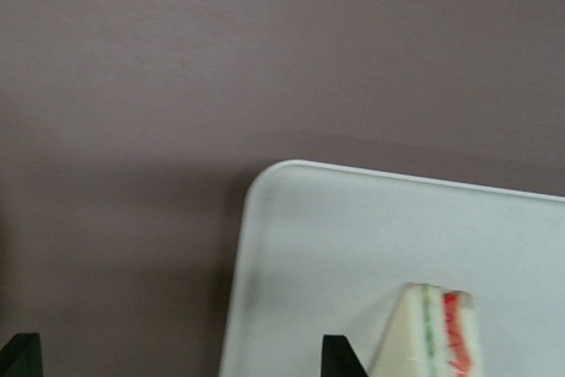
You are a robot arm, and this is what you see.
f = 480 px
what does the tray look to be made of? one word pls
Plastic
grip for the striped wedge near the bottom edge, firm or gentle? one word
Gentle
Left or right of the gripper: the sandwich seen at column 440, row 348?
Right.
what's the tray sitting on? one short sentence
It's on a plain, dull brownish-grey surface.
